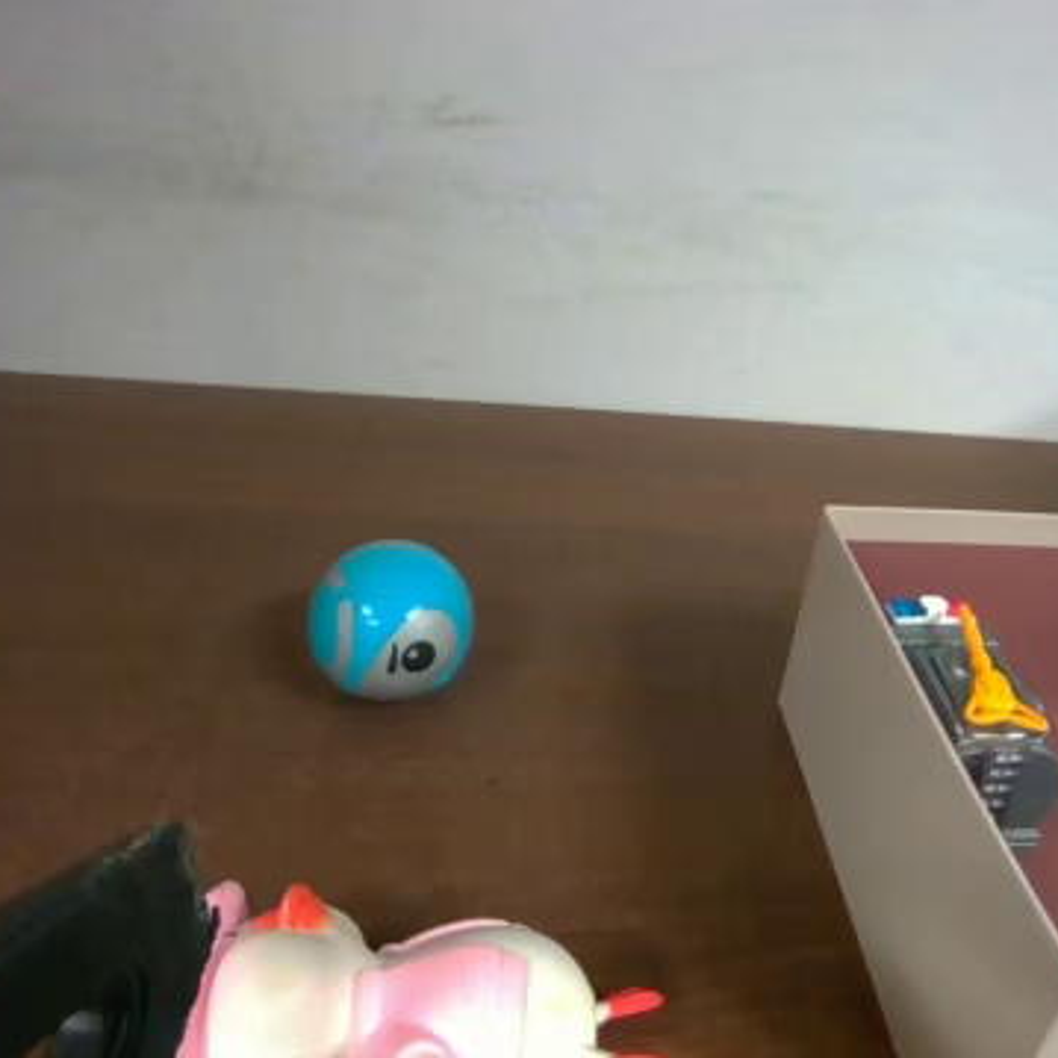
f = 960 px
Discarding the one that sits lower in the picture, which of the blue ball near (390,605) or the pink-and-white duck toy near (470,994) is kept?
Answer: the blue ball
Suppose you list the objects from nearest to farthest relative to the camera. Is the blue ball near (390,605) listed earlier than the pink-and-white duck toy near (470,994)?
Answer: no
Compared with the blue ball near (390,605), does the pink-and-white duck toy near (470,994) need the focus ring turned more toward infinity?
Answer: no
